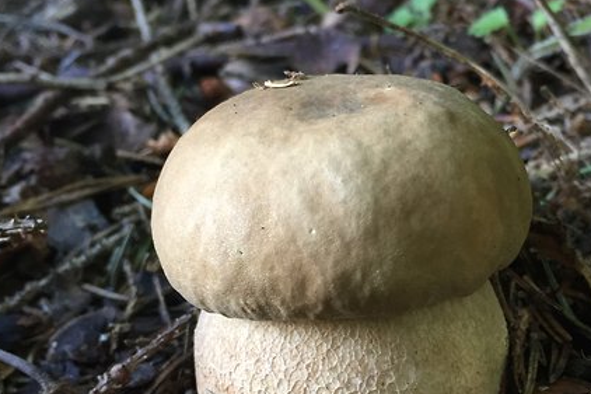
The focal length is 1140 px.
Which is closer: the twig at pixel (469, 63), point (327, 49)?
The twig at pixel (469, 63) is nearer the lens.

Determine whether the mushroom stem at pixel (360, 377) is positioned at a distance of less than 10 centimetres from the camera.
Nope

Depth reading at the porcini mushroom at pixel (346, 258)?
Roughly 20.8 centimetres.

Which is further into the scene, point (402, 234) or point (332, 39)?
Point (332, 39), by depth.

What's the distance from my viewpoint to point (263, 267)?
21.1 centimetres or so.

How long would a straight line from the mushroom stem at pixel (360, 377) to the twig at pixel (469, 63) be?
They're about 8.5 centimetres apart.

How far is the porcini mushroom at pixel (346, 258) from point (263, 267)?
Roughly 1.6 centimetres in a straight line.

